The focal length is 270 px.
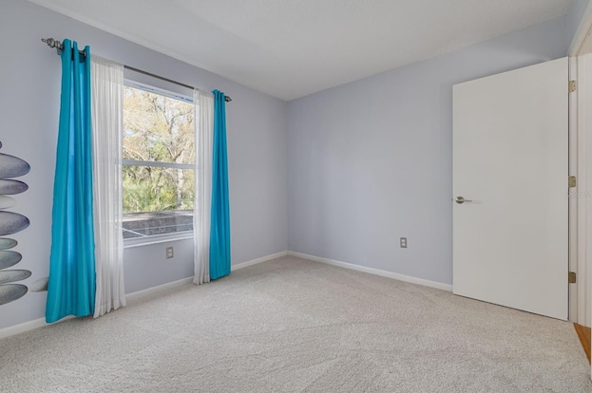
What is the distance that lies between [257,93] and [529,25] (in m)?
3.04

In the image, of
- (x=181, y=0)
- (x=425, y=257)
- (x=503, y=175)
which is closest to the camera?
(x=181, y=0)

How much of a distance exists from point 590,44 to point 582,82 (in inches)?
10.3

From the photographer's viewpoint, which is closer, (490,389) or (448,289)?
(490,389)

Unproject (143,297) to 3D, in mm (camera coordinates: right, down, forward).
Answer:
(-1520, 1005, 2733)

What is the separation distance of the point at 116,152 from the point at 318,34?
214 centimetres

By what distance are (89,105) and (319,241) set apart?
3.08 m

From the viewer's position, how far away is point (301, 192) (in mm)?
4269

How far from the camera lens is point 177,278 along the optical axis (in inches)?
121

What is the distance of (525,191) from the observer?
7.72 feet

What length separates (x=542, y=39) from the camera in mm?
2361

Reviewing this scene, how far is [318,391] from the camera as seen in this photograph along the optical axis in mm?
1465

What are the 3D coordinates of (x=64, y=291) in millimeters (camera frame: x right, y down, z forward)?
(-1841, 757, 2182)

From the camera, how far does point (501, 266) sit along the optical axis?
2479mm

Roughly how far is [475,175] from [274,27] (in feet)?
7.55

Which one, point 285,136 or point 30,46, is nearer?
point 30,46

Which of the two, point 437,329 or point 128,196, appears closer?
point 437,329

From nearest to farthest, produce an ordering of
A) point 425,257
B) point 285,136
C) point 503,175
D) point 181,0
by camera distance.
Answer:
point 181,0, point 503,175, point 425,257, point 285,136

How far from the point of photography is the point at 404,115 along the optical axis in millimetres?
3179

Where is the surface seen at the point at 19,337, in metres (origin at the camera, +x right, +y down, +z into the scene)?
(-2.00, 1.02, 1.99)

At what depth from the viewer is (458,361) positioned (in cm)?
171

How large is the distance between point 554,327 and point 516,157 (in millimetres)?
1368

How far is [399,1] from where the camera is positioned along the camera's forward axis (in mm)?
2084
